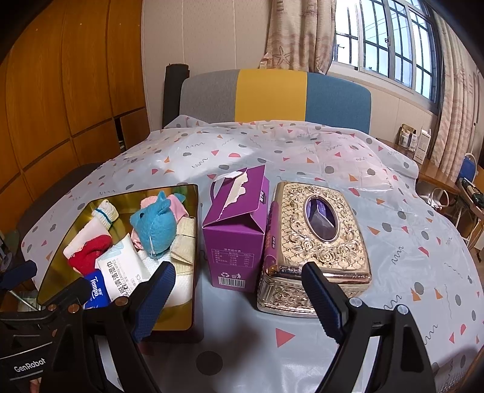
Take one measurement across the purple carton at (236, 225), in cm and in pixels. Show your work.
True size ≈ 5.9 cm
Edge pixels: (203, 222), (265, 229)
Apparent size = √((265 − 203)² + (229 − 222)²) = 62 px
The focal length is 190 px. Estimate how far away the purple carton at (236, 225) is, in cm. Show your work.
Depth = focal length × true size / apparent size = 190 × 5.9 / 62 = 18.1 cm
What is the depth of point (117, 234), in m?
0.33
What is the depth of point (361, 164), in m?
0.49
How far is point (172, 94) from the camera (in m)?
1.04
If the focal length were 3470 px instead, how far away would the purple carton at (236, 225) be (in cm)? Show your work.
Depth = focal length × true size / apparent size = 3470 × 5.9 / 62 = 330.2 cm
